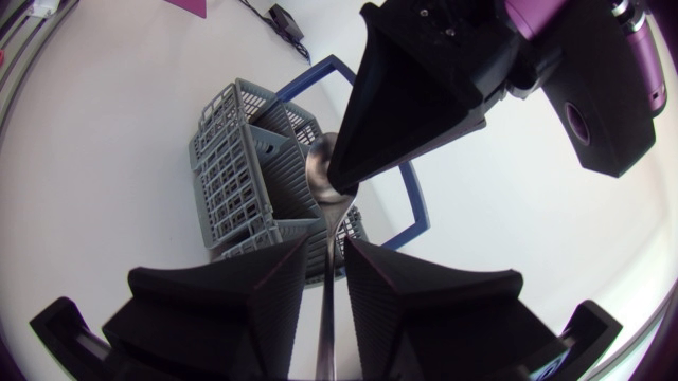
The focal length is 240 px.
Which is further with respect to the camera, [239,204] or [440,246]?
[440,246]

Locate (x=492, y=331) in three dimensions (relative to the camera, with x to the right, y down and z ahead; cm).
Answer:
(3.1, 2.9, 3.1)

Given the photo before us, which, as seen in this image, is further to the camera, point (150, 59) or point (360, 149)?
point (150, 59)

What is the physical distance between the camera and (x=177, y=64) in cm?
32.0

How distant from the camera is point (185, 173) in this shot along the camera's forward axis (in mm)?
260

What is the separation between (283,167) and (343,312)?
263 millimetres

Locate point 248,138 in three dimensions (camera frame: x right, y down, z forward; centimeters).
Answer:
(-7.5, -3.8, 21.3)

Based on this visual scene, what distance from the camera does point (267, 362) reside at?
0.050 m

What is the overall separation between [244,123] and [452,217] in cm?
66.8

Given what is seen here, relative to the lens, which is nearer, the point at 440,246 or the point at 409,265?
the point at 409,265

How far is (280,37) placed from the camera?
861mm

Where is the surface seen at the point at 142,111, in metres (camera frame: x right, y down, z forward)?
(-0.240, -0.086, 0.232)

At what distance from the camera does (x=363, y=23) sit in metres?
0.859

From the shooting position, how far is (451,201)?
2.211 feet

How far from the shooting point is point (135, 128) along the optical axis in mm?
215

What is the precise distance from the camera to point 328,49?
36.80 inches

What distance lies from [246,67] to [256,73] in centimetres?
3.4

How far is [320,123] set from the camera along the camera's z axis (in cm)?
70.8

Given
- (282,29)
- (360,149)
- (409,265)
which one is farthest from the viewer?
(282,29)

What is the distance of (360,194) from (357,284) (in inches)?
23.65

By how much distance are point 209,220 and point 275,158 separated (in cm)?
10.8

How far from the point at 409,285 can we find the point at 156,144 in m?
0.303

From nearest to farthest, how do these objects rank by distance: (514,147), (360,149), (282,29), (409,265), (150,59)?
(409,265), (360,149), (150,59), (514,147), (282,29)
